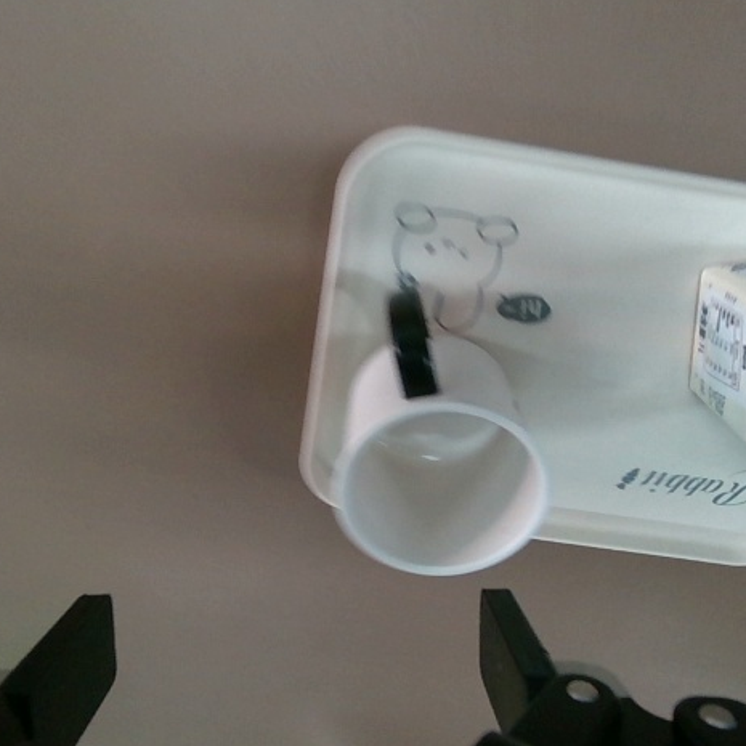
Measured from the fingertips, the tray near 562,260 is 22.4 centimetres away.
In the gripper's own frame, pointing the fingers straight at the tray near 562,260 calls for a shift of 12.1 centimetres to the right and 10.4 centimetres up.
